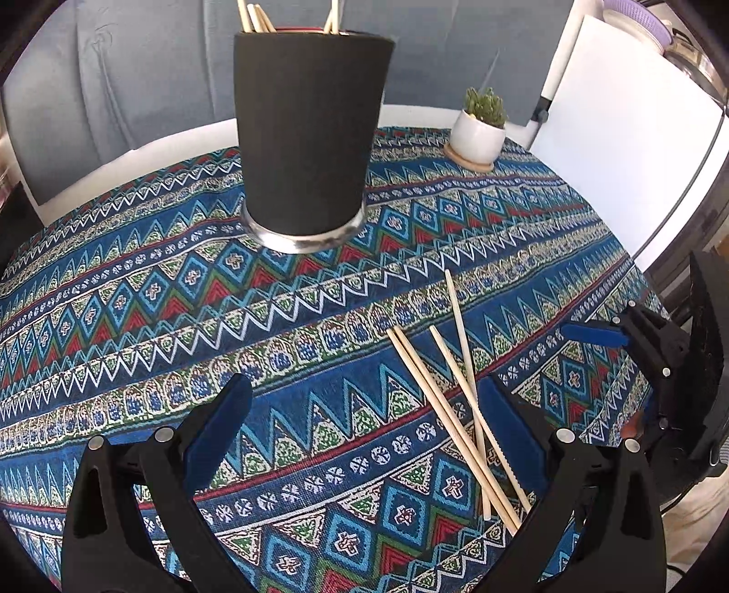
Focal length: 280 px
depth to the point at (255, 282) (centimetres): 19
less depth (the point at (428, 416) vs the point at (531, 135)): point at (428, 416)
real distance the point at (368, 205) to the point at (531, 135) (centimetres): 75
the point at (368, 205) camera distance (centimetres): 27
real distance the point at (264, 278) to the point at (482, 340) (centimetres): 17
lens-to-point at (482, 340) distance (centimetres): 20
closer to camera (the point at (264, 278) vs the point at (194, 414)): point at (194, 414)
